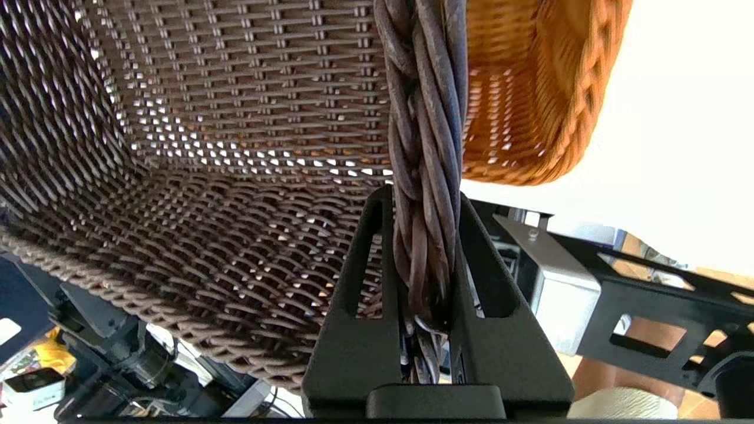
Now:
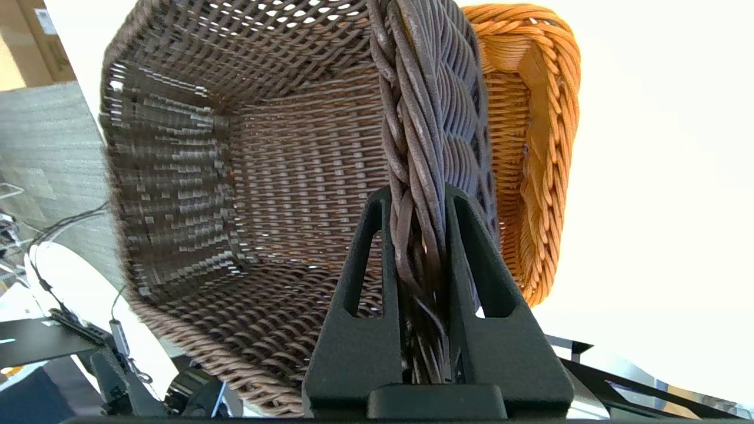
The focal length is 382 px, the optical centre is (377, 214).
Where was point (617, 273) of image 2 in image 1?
[628, 137]
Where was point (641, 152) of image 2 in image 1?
out of view
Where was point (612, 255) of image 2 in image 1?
[627, 117]
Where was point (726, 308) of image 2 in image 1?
[737, 172]
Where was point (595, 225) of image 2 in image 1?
[616, 79]
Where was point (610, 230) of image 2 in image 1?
[633, 85]
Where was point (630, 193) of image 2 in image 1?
[671, 34]
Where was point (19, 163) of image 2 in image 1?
out of view
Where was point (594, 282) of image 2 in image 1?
[598, 148]
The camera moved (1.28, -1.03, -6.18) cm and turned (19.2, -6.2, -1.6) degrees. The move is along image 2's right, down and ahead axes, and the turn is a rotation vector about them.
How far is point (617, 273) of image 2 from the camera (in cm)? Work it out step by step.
Same point in image 1: (628, 137)
Lens distortion: small
With the camera's turn undone = (628, 137) rotated by (-19.2, 6.2, 1.6) degrees = (690, 274)
Disparity in x = 690 − 617 = 73 px
Pixels from centre = 690 − 377 = 313 px
Depth = (focal length × move right − pixels from centre × move ahead) / disparity = (382 × 1.28 − 313 × (-6.18)) / 73 = (488.96 − (-1934.34)) / 73 = 2423.3 / 73 = 33.2 cm
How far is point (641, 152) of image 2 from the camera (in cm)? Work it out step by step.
Same point in image 1: out of view, so can't triangulate
Depth by eye ≈ 29.4 cm
